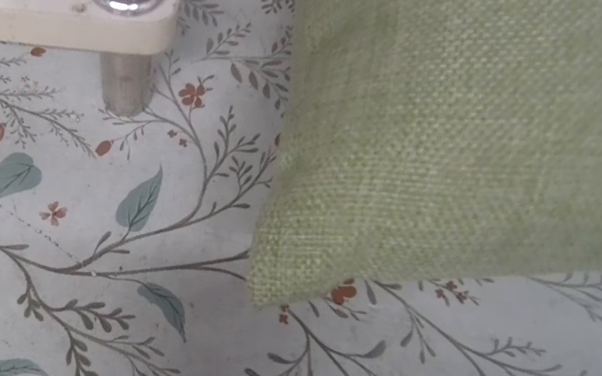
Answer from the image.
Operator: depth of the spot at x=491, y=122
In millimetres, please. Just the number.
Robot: 156
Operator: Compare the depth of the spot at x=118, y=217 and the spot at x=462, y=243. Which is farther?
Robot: spot at x=118, y=217
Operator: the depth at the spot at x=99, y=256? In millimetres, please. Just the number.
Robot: 204
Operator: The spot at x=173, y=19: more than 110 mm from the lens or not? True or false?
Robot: True.
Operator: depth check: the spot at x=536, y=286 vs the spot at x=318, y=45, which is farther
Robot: spot at x=536, y=286
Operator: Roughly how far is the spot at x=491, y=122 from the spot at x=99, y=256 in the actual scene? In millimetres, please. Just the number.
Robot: 144
